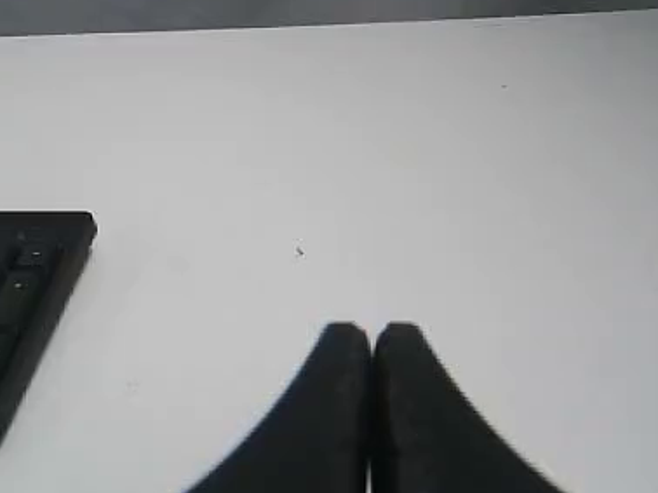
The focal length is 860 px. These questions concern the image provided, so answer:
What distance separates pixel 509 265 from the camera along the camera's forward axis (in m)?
0.41

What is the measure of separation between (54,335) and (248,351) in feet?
0.29

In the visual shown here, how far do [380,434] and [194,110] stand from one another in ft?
1.59

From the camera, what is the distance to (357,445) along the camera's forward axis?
0.09m

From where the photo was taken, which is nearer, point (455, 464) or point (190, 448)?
point (455, 464)

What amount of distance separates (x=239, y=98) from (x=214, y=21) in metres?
0.37

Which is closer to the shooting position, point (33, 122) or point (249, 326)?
point (249, 326)

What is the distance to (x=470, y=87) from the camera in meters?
0.57

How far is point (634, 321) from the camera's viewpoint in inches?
14.92

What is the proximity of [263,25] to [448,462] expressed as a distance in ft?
2.86

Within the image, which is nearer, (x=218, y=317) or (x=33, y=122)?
(x=218, y=317)

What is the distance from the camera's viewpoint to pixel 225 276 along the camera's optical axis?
1.376 feet

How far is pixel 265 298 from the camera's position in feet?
1.33

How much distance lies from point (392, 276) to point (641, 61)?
0.29m

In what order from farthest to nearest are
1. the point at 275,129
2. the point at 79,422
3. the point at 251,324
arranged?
the point at 275,129 → the point at 251,324 → the point at 79,422

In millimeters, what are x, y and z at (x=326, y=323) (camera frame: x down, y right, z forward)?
(34, -1, 388)

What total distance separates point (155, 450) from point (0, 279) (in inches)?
4.54

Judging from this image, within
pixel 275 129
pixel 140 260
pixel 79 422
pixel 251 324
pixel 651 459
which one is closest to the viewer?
pixel 651 459

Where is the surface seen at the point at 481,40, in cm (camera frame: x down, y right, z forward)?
(-15.3, 11.4, 62.8)

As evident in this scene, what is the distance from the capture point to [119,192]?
0.49 m

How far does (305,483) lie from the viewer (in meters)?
0.08

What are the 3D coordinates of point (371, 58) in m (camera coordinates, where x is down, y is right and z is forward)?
(-0.137, 0.031, 0.615)

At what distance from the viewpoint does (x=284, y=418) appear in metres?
0.09
